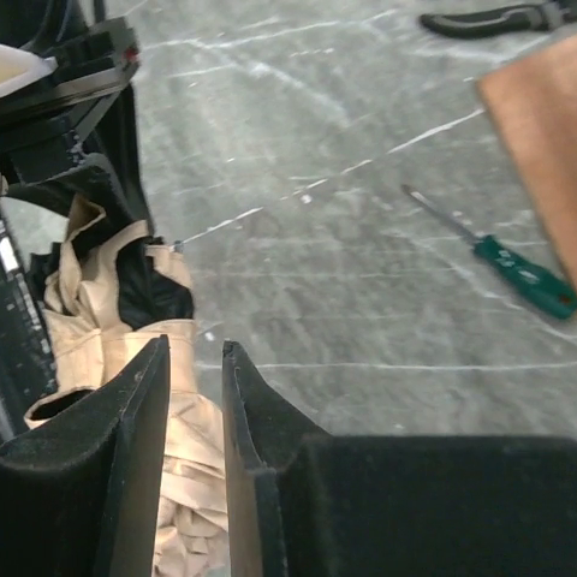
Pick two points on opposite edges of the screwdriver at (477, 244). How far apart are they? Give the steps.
True size ≈ 13.5 cm
Edges: (422, 206), (574, 311)
Apparent size = √((574 - 422)² + (311 - 206)²) = 185 px
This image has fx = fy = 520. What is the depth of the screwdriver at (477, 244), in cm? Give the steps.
Depth = focal length · true size / apparent size = 520 · 13.5 / 185 = 37.9 cm
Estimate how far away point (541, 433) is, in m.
0.408
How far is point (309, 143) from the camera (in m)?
0.442
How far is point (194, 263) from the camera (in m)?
0.455
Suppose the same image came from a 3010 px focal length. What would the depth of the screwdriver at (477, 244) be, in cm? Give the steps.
Depth = focal length · true size / apparent size = 3010 · 13.5 / 185 = 219.6 cm
